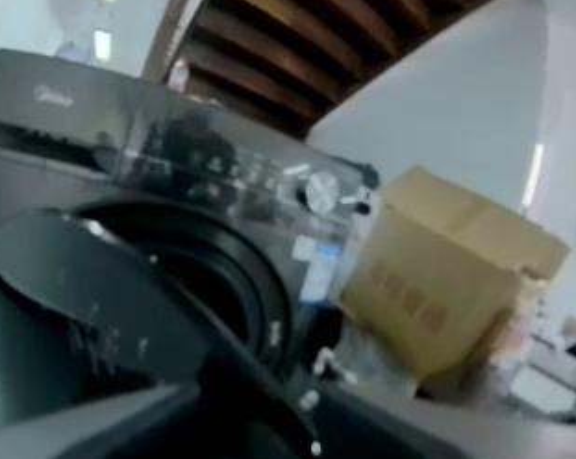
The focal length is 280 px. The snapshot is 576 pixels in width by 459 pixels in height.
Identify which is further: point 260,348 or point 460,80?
point 460,80

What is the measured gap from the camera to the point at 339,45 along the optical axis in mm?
1670

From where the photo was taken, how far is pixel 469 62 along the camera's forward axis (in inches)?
55.67

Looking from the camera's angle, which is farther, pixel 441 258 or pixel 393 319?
pixel 393 319

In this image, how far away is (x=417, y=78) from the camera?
5.483 feet

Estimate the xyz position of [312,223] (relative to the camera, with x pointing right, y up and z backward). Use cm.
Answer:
(3.9, 1.1, -45.3)

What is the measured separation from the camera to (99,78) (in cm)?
26.2

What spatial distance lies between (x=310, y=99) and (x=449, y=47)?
107.4 cm

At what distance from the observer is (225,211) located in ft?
1.213

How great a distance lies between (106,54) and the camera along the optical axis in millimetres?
3079

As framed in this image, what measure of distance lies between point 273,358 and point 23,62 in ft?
1.954

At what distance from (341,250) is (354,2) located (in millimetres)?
1636

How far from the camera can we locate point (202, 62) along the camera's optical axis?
1639mm

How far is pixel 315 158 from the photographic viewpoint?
430 mm

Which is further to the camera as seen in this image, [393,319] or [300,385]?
[300,385]

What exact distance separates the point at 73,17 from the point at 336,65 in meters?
3.223

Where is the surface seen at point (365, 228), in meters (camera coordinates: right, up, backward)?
(0.429, 0.007, -1.526)
